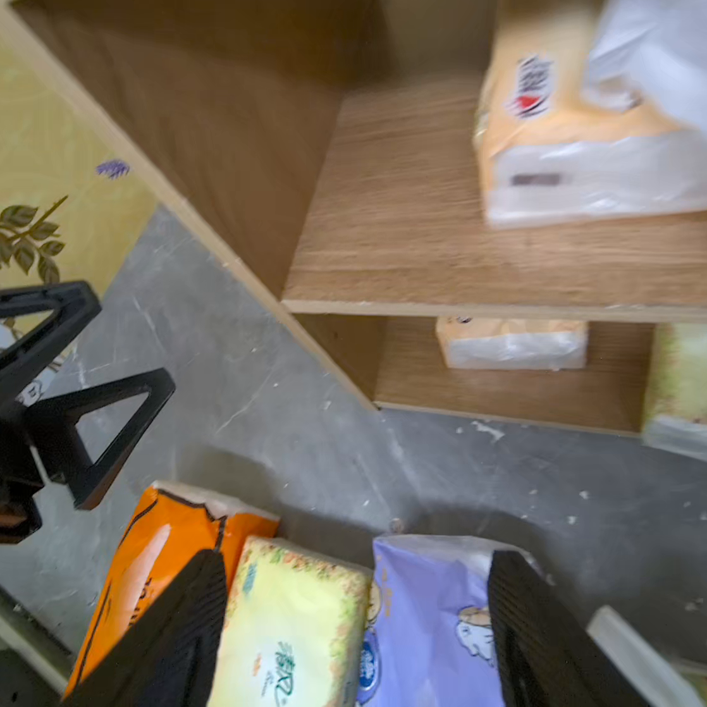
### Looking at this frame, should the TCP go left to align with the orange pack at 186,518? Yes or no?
Yes.

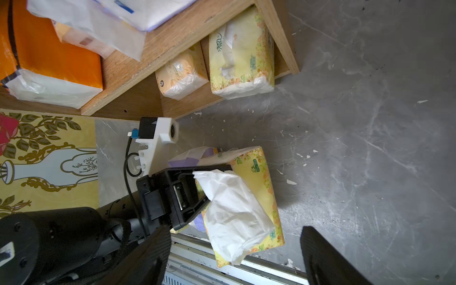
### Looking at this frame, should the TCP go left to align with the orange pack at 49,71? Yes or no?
Yes.

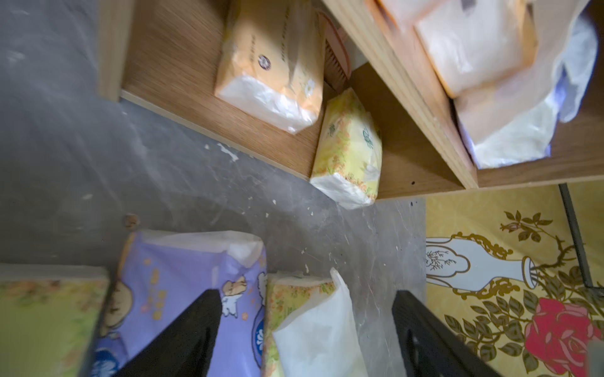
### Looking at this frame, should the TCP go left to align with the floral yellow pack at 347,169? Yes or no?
No.

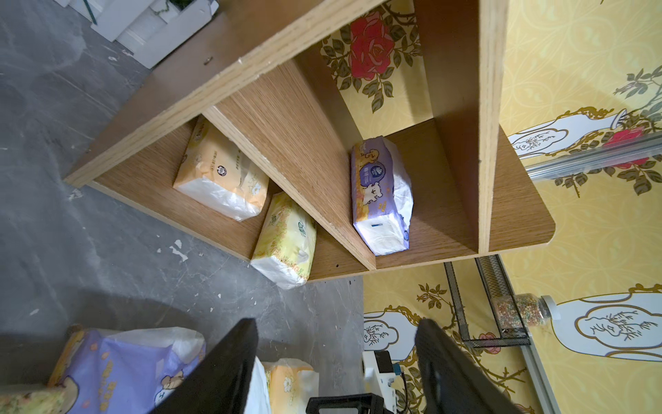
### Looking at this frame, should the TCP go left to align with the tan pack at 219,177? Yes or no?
Yes.

